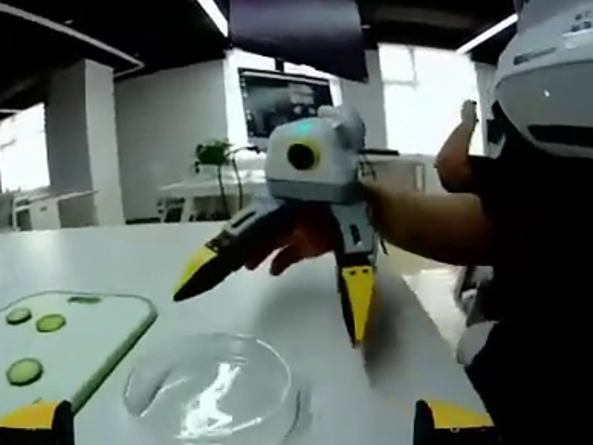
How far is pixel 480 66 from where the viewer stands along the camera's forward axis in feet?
14.069

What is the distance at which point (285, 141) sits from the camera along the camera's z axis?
0.837 feet

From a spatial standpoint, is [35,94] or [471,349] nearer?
[471,349]

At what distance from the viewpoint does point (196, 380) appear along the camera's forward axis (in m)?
0.195

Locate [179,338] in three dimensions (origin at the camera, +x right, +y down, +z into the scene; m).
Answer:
(-0.097, 0.098, 0.248)

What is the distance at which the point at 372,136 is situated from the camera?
4.696m

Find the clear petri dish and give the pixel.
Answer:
[210,395]

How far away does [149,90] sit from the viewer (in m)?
4.558

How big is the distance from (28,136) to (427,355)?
239.04 inches

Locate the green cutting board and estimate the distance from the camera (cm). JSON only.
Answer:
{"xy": [87, 334], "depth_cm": 23.1}

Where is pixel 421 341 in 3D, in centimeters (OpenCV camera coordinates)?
(10.5, 9.4, 23.9)

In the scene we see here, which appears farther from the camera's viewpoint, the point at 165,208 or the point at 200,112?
the point at 200,112

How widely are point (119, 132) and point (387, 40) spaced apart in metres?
4.550

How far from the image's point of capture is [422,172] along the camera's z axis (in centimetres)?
458.8

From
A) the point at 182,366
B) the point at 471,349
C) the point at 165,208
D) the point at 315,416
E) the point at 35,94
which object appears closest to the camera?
the point at 315,416

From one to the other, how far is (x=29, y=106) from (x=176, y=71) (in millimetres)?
2658

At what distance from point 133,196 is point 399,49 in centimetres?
492.0

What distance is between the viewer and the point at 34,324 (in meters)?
0.233

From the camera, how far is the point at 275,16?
2.575 feet
